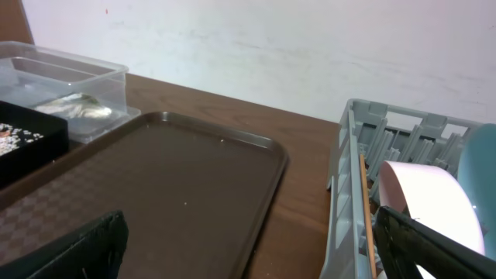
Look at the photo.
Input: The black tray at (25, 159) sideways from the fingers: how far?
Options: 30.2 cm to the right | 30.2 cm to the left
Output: 30.2 cm to the left
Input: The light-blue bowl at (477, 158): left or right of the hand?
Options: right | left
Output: right
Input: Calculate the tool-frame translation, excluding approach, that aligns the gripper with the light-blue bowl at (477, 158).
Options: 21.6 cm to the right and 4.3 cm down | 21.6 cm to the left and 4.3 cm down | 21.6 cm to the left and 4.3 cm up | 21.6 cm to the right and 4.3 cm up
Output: 21.6 cm to the right and 4.3 cm down
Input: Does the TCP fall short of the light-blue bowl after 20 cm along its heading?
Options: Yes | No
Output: No
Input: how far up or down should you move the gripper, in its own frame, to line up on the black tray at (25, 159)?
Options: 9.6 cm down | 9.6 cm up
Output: 9.6 cm down
